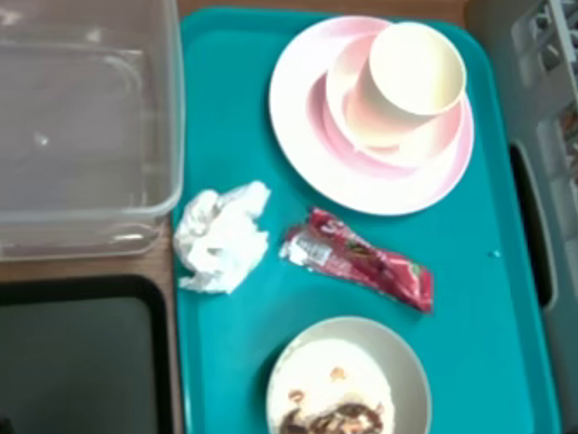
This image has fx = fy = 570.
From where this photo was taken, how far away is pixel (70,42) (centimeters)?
Around 46 cm.

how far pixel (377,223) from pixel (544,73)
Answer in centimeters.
Around 19 cm.

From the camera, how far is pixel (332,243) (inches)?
Around 17 in.

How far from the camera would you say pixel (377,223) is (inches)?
Around 19 in.

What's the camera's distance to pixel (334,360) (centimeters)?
Around 42 cm.

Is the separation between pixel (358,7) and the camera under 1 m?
Yes.

